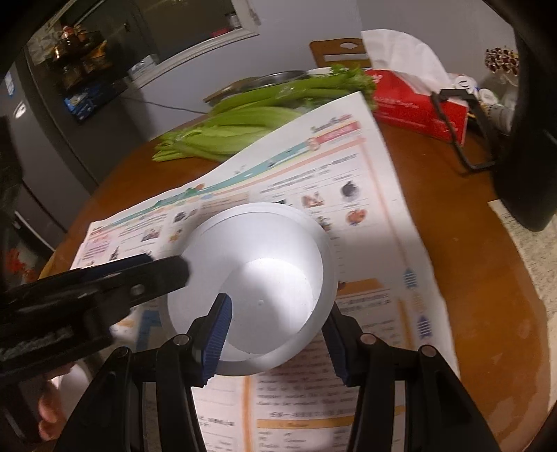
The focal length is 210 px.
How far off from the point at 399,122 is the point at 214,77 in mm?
1181

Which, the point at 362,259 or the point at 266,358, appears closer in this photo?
the point at 266,358

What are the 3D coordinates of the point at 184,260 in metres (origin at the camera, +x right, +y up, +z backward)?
(-0.053, -0.010, -0.115)

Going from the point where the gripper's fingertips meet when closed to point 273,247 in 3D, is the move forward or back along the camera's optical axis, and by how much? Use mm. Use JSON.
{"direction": "forward", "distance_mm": 19}

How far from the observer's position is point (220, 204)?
238 mm

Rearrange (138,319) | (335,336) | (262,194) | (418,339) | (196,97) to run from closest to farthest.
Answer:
1. (335,336)
2. (418,339)
3. (138,319)
4. (262,194)
5. (196,97)

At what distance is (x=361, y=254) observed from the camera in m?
0.158

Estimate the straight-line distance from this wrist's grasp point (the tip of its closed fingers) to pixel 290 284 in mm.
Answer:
17

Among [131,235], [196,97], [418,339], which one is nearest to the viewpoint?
[418,339]

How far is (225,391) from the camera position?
0.392 feet

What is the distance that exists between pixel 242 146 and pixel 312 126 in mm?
93

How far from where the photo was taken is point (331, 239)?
0.174 m

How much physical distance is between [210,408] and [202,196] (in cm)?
23.3

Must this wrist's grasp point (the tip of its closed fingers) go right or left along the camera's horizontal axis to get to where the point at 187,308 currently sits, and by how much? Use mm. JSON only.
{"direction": "left", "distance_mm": 59}

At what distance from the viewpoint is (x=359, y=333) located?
0.080 m

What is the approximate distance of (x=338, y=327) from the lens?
3.29 inches

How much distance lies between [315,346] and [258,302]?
0.049 meters

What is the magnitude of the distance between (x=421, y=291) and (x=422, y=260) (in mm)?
27

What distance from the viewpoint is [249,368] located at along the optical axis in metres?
0.084

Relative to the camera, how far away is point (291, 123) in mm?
192

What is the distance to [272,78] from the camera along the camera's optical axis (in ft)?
1.389

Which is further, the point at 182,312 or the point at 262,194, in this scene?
the point at 262,194

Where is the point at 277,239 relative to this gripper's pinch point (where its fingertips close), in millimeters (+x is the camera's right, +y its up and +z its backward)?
(0, 39, -14)

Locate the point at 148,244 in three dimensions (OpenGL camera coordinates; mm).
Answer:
(-160, -2, -234)

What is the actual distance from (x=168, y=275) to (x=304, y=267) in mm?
84

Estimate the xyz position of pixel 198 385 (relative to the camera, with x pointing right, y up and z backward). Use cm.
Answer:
(-2.9, -5.3, -6.3)

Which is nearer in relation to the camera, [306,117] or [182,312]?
[182,312]
